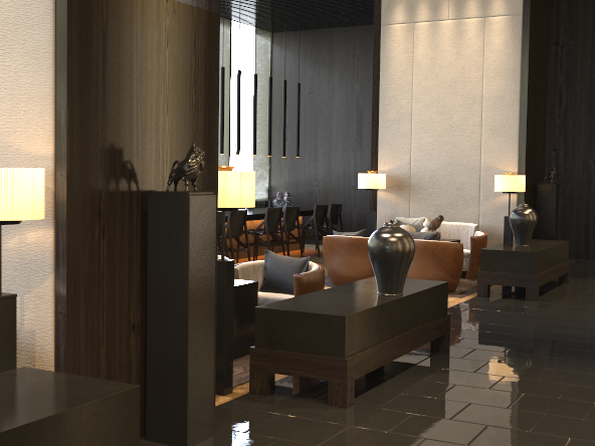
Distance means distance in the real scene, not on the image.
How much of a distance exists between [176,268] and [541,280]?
6.39 meters

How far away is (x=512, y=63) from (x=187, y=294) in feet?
28.4

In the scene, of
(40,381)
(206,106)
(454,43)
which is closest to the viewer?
(40,381)

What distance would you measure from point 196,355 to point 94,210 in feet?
2.80

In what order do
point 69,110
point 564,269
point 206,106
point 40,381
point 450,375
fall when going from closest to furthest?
point 40,381 < point 69,110 < point 206,106 < point 450,375 < point 564,269

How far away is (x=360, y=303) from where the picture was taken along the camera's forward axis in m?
5.47

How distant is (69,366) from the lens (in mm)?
3824

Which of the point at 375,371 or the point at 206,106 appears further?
the point at 375,371

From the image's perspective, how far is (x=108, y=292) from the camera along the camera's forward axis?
4.04 metres

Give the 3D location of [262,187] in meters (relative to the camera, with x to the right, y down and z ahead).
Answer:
(-0.66, -0.68, 16.83)

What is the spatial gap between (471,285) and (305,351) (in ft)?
19.7

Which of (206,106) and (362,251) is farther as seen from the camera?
(362,251)

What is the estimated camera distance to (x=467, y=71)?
12.0 meters

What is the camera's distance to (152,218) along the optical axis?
4.20 metres

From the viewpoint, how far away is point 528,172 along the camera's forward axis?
469 inches

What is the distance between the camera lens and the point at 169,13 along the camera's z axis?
4.40 m

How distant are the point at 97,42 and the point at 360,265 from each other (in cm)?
663

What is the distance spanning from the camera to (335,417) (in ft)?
15.8

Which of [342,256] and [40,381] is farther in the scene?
[342,256]

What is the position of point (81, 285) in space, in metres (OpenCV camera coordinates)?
(-0.95, 0.28, 3.87)

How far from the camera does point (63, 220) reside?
378cm

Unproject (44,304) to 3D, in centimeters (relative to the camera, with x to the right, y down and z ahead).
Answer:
(-112, 36, 387)

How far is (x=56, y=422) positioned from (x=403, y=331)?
3.36 meters
